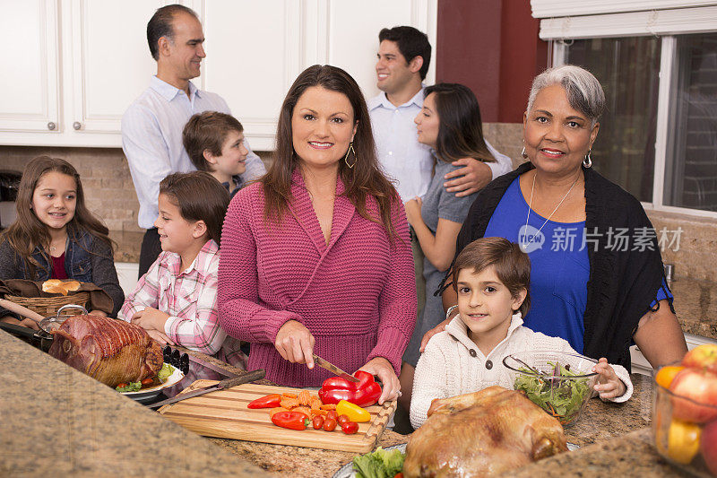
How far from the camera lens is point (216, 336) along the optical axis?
2.02 metres

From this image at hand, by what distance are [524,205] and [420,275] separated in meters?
1.44

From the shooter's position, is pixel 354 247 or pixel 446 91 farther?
pixel 446 91

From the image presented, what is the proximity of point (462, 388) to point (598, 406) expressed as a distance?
300mm

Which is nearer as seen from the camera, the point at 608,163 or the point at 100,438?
the point at 100,438

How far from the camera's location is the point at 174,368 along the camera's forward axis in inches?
57.8

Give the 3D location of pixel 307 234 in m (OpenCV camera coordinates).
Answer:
(-0.12, -0.01, 1.74)

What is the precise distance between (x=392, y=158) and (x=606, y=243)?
1746mm

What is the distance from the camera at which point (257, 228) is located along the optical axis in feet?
5.69

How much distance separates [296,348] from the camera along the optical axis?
1501 mm

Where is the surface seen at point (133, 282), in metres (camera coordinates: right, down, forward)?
(-1.22, 0.24, 3.87)

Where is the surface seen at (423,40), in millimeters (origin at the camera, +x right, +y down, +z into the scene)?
(307, -937, 3383)

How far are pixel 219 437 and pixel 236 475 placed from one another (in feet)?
1.94

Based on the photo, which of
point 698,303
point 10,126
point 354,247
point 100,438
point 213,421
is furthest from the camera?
point 10,126

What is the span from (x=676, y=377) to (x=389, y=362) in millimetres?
953

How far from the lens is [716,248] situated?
9.87ft

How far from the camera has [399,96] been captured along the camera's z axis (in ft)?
11.2

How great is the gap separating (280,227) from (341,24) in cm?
226

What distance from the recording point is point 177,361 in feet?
4.84

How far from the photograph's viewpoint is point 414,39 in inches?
132

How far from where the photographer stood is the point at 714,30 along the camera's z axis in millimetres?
2953

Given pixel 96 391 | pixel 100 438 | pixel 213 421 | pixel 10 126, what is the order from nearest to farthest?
pixel 100 438
pixel 96 391
pixel 213 421
pixel 10 126

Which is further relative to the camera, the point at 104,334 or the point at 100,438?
the point at 104,334
